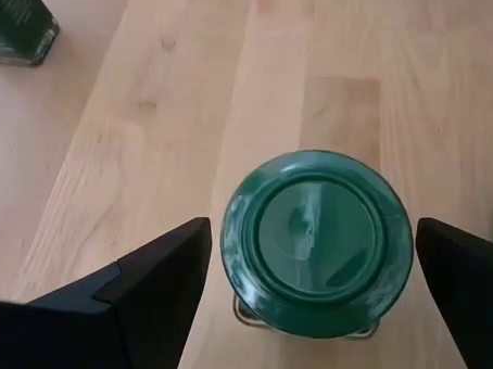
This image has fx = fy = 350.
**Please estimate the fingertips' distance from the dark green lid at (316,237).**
1.2 in.

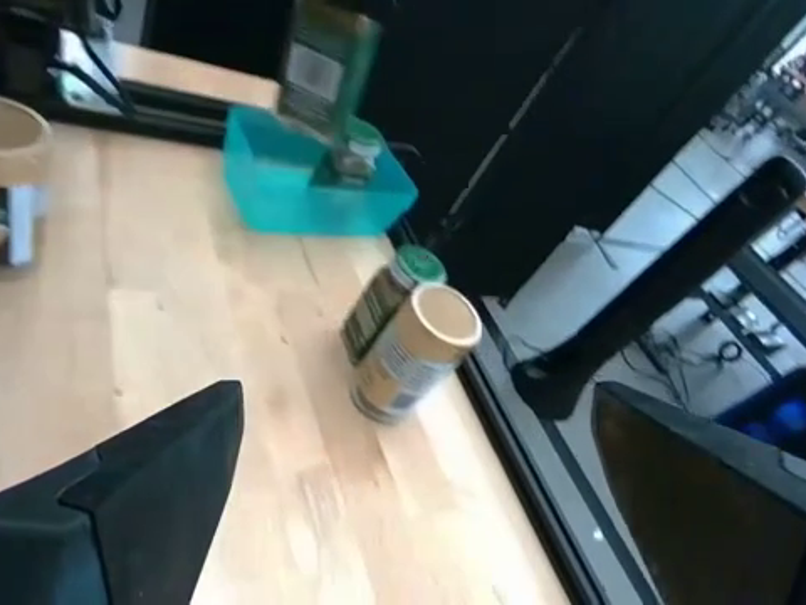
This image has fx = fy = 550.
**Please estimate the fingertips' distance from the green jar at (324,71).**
10.0 in.

